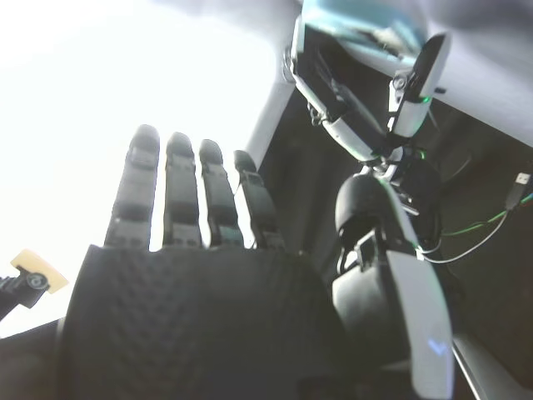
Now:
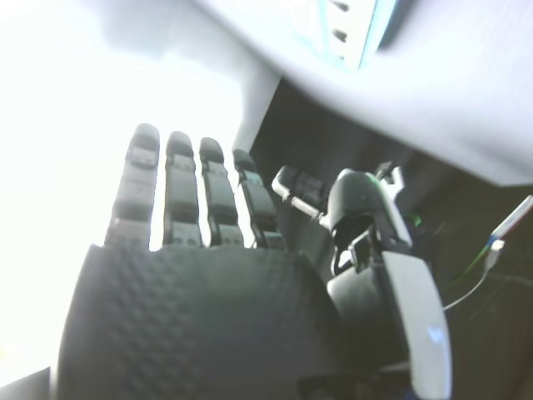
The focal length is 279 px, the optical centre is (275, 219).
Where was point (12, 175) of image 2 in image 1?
[63, 123]
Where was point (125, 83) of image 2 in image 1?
[165, 34]
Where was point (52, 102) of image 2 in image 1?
[97, 52]
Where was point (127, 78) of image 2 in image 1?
[168, 29]
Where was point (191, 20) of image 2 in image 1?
out of view
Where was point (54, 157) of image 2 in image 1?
[100, 108]
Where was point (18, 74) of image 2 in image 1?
[67, 23]
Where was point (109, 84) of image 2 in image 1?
[150, 35]
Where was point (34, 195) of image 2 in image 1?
[82, 144]
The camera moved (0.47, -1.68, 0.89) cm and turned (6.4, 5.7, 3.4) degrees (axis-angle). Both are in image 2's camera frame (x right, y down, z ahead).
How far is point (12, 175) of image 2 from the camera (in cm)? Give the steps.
In image 1: (63, 123)
Lens distortion: too large to triangulate
Depth by eye ≈ 37.5 cm
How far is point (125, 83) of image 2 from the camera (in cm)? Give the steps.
In image 1: (165, 34)
Lens distortion: small
With the camera's turn undone = (165, 34) rotated by (-6.4, -5.7, -3.4) degrees = (130, 76)
Parallax in y = 76 − 83 = -7 px, too small to triangulate
Depth by eye ≈ 43.0 cm
